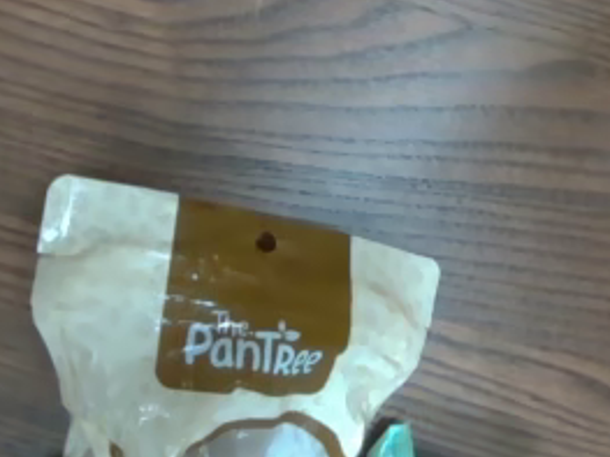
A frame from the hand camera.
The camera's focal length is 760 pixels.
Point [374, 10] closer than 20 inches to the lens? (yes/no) yes
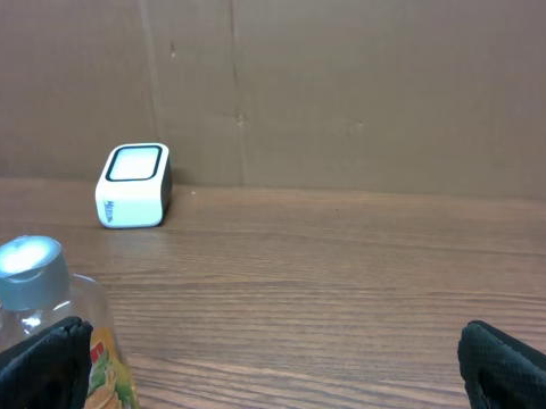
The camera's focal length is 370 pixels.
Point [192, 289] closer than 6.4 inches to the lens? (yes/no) no
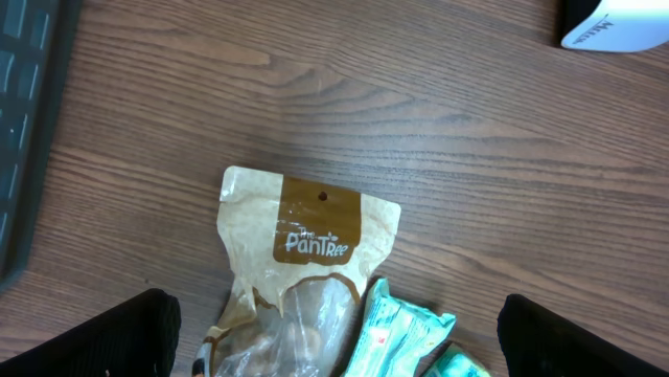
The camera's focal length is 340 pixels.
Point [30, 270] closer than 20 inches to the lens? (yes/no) yes
